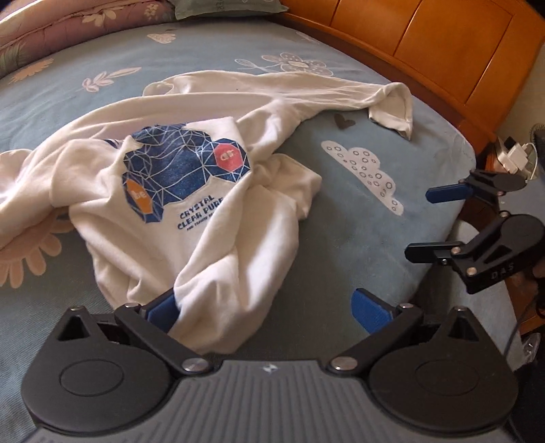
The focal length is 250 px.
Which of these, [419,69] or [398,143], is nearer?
[398,143]

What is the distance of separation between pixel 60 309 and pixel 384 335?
203mm

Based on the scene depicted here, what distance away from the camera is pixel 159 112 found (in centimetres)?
24.0

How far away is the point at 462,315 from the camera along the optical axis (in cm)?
7.3

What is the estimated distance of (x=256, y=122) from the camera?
0.246m

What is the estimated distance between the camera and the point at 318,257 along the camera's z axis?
21.1cm

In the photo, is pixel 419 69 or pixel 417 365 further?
pixel 419 69

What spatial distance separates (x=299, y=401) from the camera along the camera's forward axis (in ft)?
0.151

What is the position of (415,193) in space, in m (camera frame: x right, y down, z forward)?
(0.196, -0.049, 0.301)

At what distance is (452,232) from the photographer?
0.290 m

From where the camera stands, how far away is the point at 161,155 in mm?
164

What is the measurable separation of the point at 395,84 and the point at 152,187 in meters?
0.462

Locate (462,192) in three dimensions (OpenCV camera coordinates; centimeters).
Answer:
(20.4, -3.9, 21.1)

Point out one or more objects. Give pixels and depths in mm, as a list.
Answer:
- crumpled white sweatshirt (191, 191): 162 mm

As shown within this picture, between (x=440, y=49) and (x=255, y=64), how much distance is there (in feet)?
1.731

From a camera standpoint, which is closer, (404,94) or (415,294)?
(415,294)

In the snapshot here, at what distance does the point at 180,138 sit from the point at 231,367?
164 millimetres

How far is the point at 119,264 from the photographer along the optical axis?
126 mm
